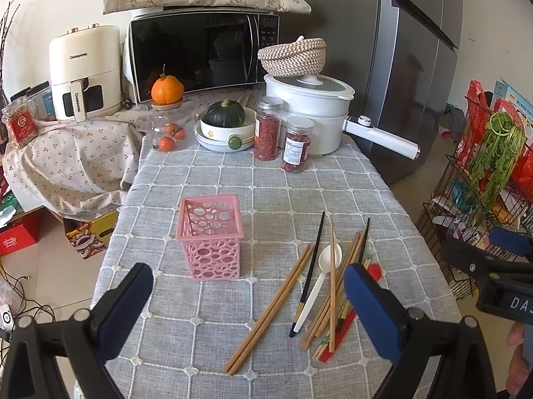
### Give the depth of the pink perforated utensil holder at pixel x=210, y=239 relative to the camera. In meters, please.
Around 0.257m.

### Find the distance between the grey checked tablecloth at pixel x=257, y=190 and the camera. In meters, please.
Around 0.468m.

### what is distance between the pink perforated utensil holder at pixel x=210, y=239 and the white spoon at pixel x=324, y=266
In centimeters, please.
Around 18.1cm.

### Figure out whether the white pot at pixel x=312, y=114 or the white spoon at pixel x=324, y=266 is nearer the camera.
The white spoon.

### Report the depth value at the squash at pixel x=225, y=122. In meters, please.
Around 0.533m.

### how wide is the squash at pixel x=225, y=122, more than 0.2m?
No.

